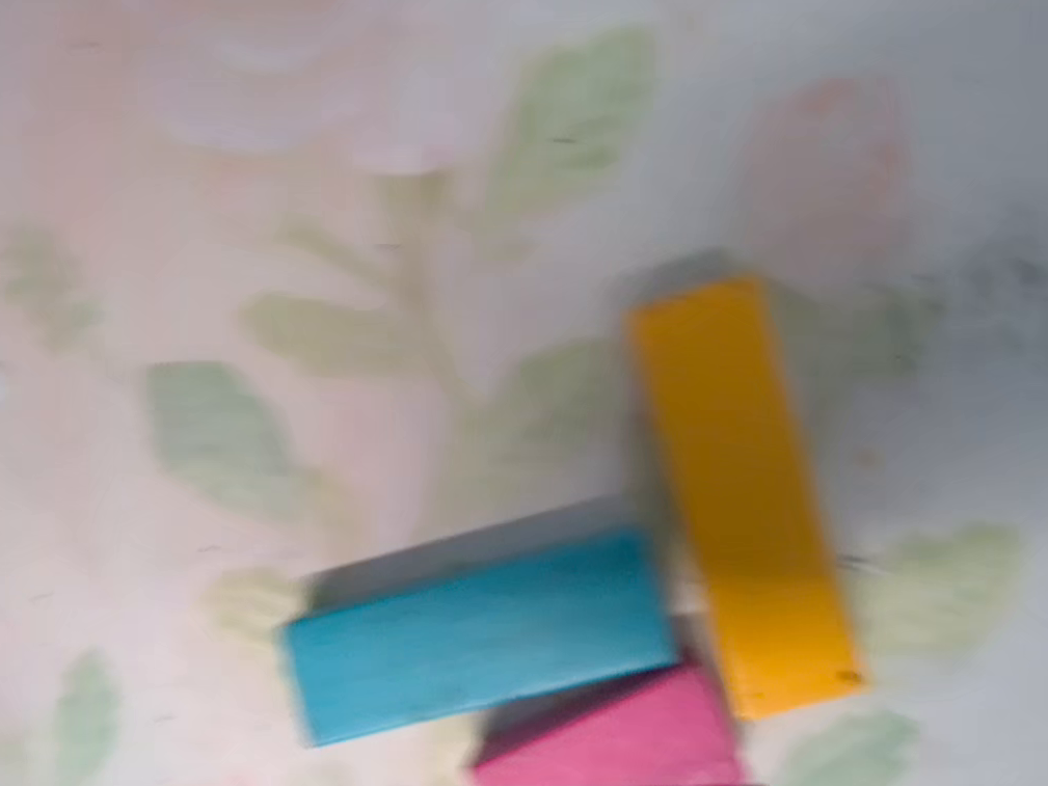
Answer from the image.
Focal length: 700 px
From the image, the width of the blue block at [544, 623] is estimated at 3 centimetres.
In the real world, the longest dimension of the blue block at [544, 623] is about 9 centimetres.
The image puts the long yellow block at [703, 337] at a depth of 15 centimetres.
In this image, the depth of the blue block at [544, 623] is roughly 16 centimetres.
